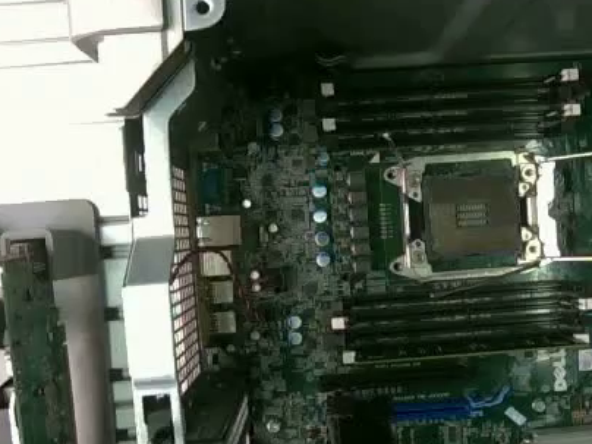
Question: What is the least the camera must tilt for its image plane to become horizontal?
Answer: 3 deg

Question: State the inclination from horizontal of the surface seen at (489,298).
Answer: 3 deg

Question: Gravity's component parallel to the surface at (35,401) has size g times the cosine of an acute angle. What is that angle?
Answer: 3 deg

